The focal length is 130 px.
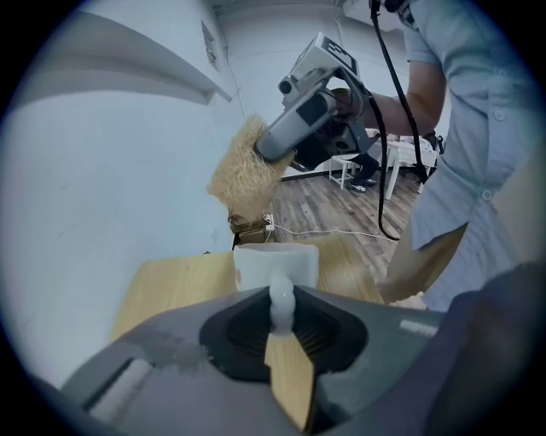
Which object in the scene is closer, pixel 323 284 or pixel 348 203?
pixel 323 284

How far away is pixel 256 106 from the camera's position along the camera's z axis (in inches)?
56.09

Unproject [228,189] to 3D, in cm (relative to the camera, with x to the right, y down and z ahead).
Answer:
(-3.6, -2.3, 9.4)

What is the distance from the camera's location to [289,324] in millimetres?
86

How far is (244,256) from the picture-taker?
125mm

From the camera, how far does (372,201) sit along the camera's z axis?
1.325 m

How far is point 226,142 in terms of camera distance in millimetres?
1298

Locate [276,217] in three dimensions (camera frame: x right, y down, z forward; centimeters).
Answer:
(1.7, -2.2, 143.7)

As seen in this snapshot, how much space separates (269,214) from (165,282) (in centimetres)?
123.0

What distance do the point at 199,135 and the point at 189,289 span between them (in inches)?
42.30

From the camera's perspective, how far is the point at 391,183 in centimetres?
116.6

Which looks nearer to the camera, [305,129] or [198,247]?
[305,129]

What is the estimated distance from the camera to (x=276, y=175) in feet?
0.346

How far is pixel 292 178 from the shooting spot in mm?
2107

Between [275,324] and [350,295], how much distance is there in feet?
0.448

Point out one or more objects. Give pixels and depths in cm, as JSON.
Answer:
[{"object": "cup", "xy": [275, 262], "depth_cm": 11.6}]

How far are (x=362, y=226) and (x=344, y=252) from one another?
1.123 metres

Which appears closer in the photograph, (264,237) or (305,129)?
(305,129)
